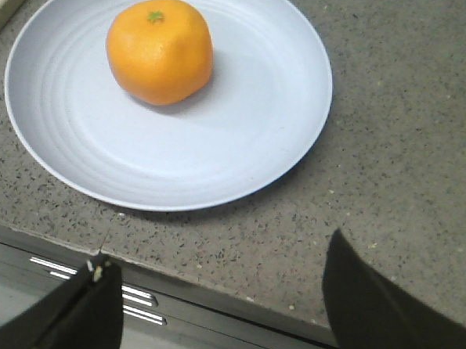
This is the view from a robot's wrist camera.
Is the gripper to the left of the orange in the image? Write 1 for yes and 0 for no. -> 0
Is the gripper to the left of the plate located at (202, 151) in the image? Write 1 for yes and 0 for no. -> 0
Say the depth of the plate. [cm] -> 27.6 cm.
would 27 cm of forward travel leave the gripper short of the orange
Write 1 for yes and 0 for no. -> 0
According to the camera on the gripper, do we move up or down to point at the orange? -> Up.
